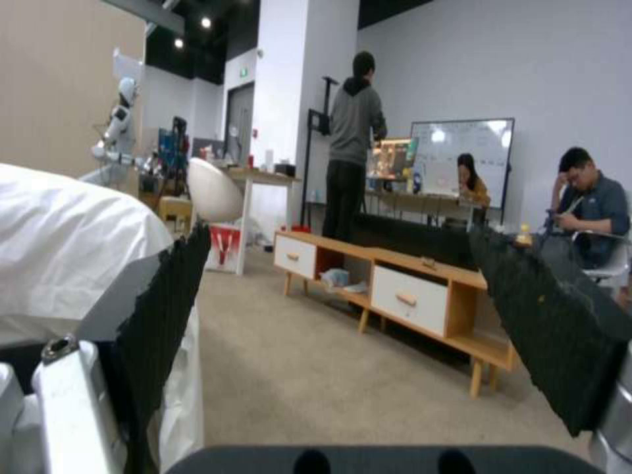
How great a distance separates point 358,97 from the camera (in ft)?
8.917

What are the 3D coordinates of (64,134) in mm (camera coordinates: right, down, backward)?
(-2417, -734, -3094)

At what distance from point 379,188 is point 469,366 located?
187.1 cm

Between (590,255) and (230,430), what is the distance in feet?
8.430

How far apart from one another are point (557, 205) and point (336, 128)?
6.265 feet

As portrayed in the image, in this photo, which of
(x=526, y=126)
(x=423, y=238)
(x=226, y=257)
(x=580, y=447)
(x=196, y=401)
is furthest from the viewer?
(x=526, y=126)

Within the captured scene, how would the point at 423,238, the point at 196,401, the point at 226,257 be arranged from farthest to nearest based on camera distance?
the point at 226,257, the point at 423,238, the point at 196,401

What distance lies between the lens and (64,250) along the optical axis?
1.835 feet

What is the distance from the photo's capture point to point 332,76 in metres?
4.445

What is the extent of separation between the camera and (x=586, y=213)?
229.6 centimetres

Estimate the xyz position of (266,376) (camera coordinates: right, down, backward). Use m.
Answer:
(-0.193, 0.449, -1.340)

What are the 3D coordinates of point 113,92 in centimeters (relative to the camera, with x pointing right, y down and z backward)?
(-208.8, -112.2, -332.6)

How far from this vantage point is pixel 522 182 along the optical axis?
12.782ft

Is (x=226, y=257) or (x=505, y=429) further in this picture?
(x=226, y=257)

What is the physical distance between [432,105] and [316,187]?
2.071 metres

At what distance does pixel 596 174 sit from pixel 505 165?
1650 mm

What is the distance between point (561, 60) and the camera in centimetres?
363.8

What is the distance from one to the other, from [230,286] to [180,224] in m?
1.627

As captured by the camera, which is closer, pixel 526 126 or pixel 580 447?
pixel 580 447

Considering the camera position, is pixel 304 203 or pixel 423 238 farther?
pixel 304 203

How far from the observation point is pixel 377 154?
3376 mm

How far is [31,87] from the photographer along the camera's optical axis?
9.618 feet

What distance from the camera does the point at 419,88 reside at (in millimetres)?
4901
